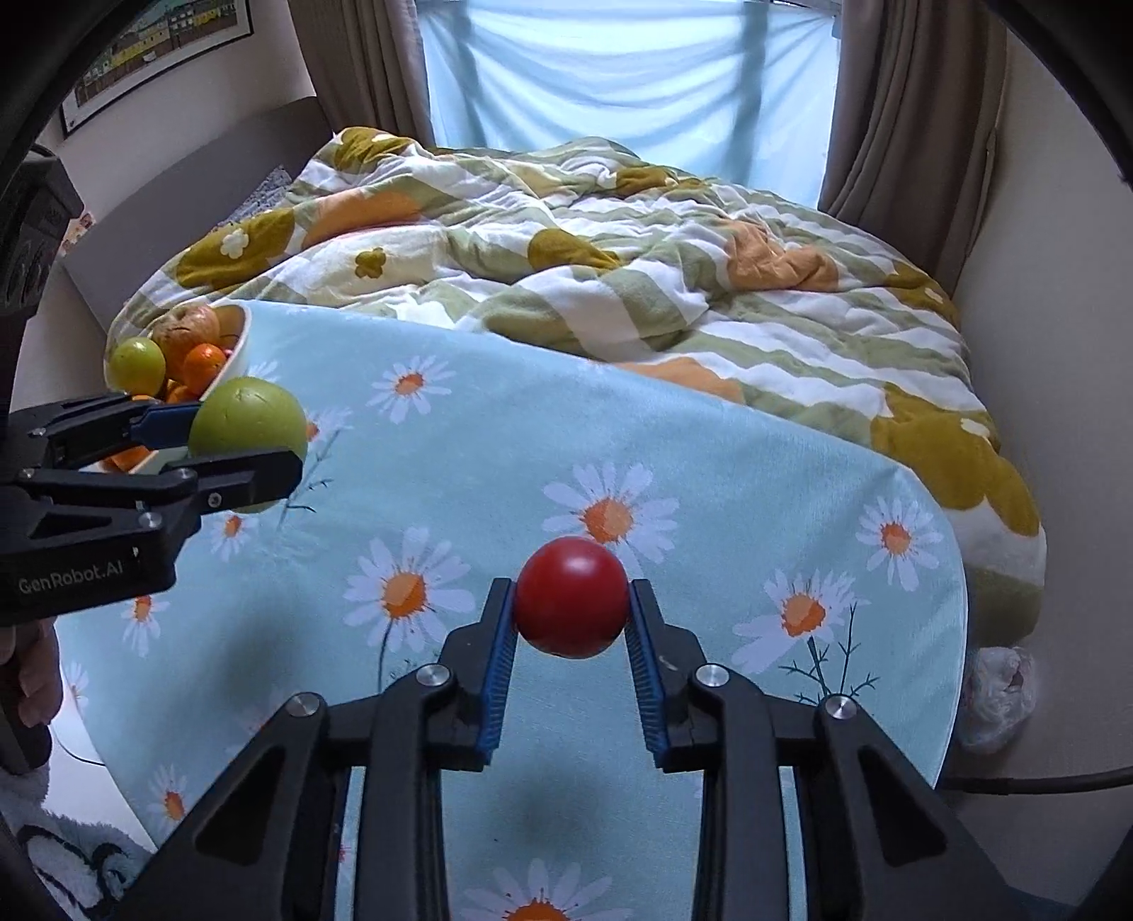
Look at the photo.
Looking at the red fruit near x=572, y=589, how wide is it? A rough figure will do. 3 cm
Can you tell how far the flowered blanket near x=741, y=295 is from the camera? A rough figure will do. 60 cm
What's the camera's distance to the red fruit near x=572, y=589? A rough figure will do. 10 cm
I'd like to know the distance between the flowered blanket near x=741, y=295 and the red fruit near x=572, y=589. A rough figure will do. 65 cm
